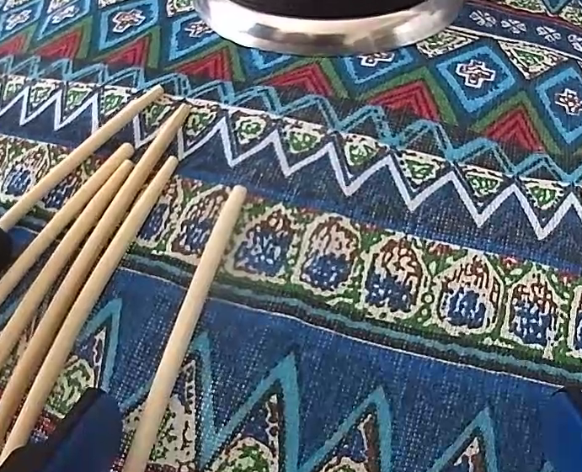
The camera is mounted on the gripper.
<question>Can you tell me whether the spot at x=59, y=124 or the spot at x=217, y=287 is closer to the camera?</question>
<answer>The spot at x=217, y=287</answer>
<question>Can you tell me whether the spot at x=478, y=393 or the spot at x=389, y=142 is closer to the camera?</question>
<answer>The spot at x=478, y=393</answer>
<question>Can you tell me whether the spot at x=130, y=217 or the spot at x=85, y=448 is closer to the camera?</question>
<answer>The spot at x=85, y=448</answer>
